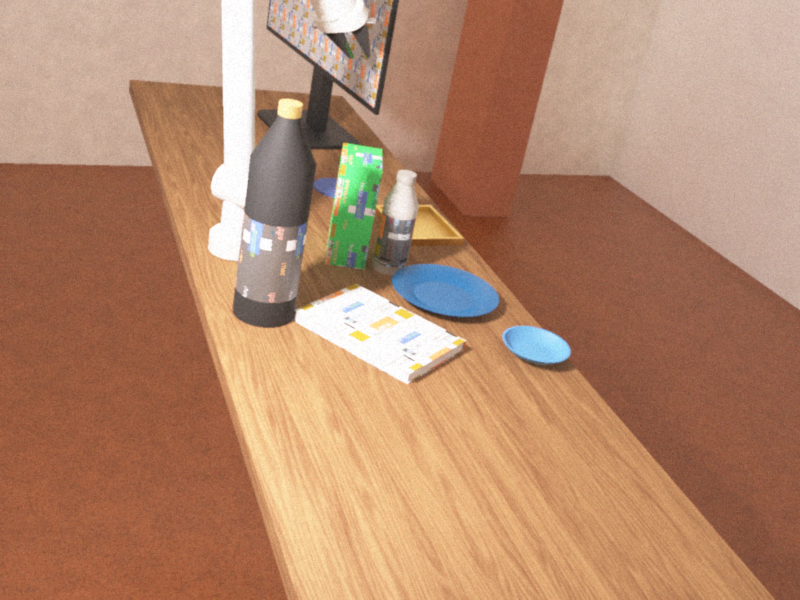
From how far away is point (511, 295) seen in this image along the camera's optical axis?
62.51 inches

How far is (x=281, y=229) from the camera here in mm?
1287

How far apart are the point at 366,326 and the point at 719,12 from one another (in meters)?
3.483

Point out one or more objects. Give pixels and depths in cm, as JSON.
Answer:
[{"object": "bowl", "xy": [536, 345], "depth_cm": 144.5}, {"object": "box", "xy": [354, 206], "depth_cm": 151.9}]

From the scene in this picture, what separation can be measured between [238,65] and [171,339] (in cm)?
165.8

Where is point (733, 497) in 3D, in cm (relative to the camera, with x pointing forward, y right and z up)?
(269.5, 92.4, -54.7)

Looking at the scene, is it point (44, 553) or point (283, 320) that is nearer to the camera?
point (283, 320)

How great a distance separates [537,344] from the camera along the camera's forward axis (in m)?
1.448

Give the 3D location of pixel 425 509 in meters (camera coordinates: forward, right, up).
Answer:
(1.074, 0.028, -0.231)

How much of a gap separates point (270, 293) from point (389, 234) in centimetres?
28.1

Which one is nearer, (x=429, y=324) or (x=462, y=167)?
(x=429, y=324)

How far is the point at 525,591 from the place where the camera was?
990mm

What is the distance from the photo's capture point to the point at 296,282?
1.353 m

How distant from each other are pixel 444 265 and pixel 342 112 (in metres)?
0.778

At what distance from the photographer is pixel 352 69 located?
1.905 m

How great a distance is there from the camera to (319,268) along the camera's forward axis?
5.078 feet

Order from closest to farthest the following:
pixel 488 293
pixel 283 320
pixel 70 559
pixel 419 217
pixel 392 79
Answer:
1. pixel 283 320
2. pixel 488 293
3. pixel 419 217
4. pixel 70 559
5. pixel 392 79

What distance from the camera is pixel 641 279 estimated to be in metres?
3.909
